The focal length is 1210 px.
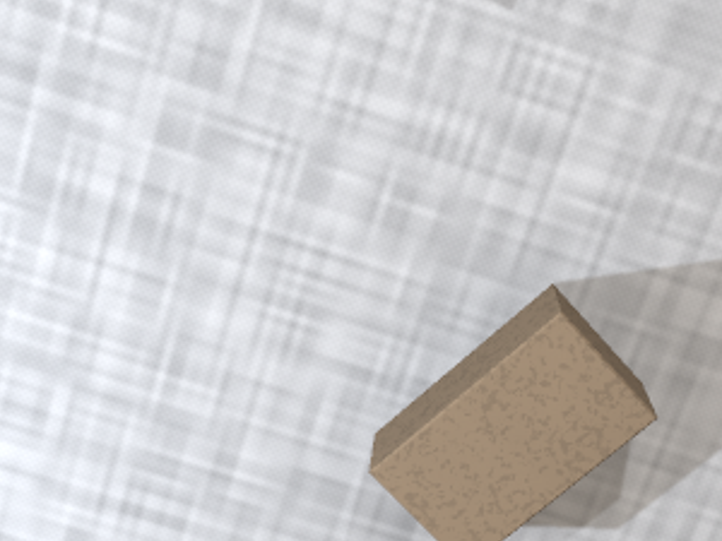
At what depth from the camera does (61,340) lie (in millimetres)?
439

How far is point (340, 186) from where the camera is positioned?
41.8cm

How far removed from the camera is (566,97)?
0.41 m

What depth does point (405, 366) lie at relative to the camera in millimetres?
432

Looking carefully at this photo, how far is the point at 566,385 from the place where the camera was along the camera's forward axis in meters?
0.39

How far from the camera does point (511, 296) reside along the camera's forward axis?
0.42 meters

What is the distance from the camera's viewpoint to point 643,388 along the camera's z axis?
41.9cm

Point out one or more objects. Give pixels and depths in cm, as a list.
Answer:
- box (509,429): 39.7 cm
